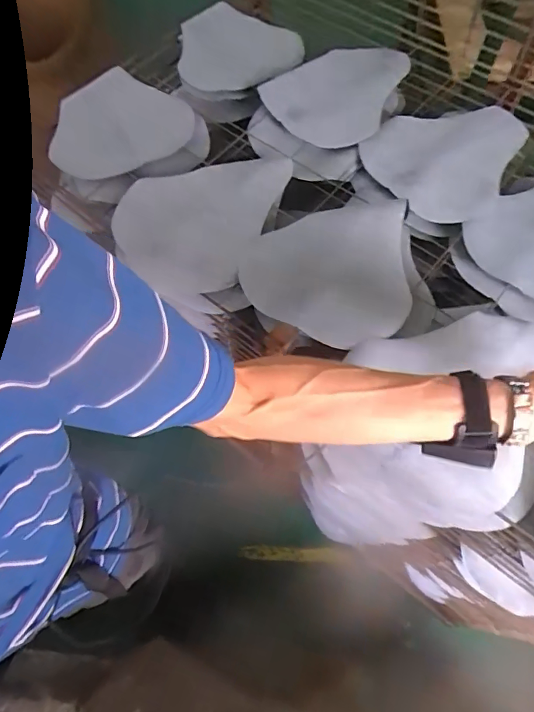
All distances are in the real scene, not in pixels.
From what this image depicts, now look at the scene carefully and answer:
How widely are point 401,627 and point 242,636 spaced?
1.523 ft

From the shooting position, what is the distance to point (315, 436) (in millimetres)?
434

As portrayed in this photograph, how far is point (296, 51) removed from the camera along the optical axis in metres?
0.92

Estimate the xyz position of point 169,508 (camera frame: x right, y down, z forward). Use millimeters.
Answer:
(-304, 475, 1432)

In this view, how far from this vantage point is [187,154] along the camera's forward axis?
810 millimetres

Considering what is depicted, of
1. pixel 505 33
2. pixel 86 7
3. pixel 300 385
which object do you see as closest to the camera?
pixel 300 385

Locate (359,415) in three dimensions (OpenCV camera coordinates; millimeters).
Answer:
(83, 53, 415)

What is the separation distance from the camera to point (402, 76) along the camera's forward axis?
0.90m

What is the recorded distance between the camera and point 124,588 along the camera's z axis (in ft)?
2.04

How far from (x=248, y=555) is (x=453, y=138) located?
1235 mm

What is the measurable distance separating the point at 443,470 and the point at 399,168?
50.5cm

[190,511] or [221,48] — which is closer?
[221,48]

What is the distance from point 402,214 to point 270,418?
1.436 feet

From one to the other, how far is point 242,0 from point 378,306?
986 millimetres

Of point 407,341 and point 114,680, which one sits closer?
point 407,341

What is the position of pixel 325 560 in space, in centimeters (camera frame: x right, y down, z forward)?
(17.8, 61.9, 139.7)

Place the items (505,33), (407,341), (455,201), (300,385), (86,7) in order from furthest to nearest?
(86,7)
(505,33)
(455,201)
(407,341)
(300,385)

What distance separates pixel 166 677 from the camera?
821 mm

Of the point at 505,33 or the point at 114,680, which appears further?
the point at 505,33

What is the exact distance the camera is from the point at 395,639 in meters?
1.30

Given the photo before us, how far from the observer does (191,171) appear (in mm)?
778

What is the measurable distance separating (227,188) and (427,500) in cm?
55.8

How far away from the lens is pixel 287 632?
1.37 m
